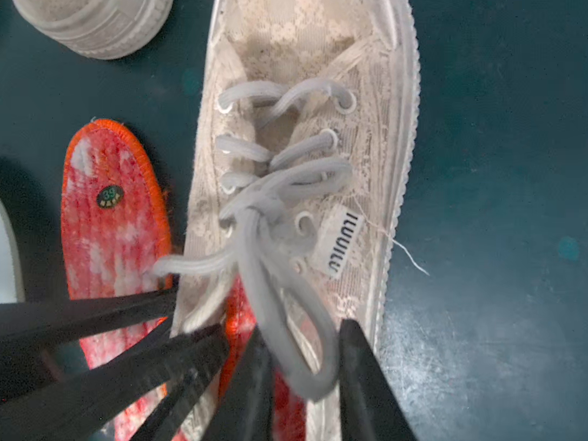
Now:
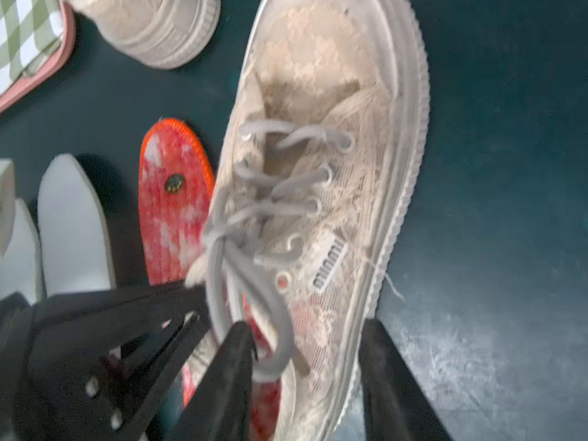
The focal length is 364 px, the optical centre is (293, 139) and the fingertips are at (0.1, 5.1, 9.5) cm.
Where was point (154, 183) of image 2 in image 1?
[83, 196]
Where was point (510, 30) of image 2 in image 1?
[494, 48]
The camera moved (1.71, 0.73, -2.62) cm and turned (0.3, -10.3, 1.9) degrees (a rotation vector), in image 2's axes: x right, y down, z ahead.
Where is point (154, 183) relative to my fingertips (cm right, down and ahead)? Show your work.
Match in image 1: (83, 196)
Lens distortion: small
Without the rotation = (83, 196) rotated by (-0.3, 10.3, -1.9) degrees = (164, 199)
Parallax in y = 199 - 183 = 16 px
Pixels from centre = 199 - 139 = 60 px
Depth = (focal length × move down - pixels from centre × move ahead) / parallax = (364 × 0.73 - 60 × (-2.62)) / 16 = (265.72 - (-157.2)) / 16 = 422.92 / 16 = 26.4 cm
Right of the camera ≈ -10.0 cm
Down from the camera ≈ 3.0 cm
From the fingertips = (right, down, depth) - fingertips = (-10.0, 3.0, 26.4) - (0.1, 5.1, 9.5) = (-10.1, -2.1, 16.9) cm
Would the fingertips close on that exact spot? no
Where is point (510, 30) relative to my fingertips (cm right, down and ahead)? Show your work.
Match in image 1: (494, 48)
Lens distortion: small
Without the rotation = (494, 48) rotated by (-0.3, 10.3, -1.9) degrees = (586, 30)
Parallax in x = 586 - 510 = 76 px
Pixels from centre = 586 - 293 = 293 px
Depth = (focal length × move right - pixels from centre × move ahead) / parallax = (364 × 1.71 - 293 × (-2.62)) / 76 = (622.44 - (-767.66)) / 76 = 1390.1 / 76 = 18.3 cm
Right of the camera ≈ 10.9 cm
Down from the camera ≈ -5.1 cm
From the fingertips = (right, down, depth) - fingertips = (10.9, -5.1, 18.3) - (0.1, 5.1, 9.5) = (10.8, -10.2, 8.8) cm
Would the fingertips close on that exact spot? no
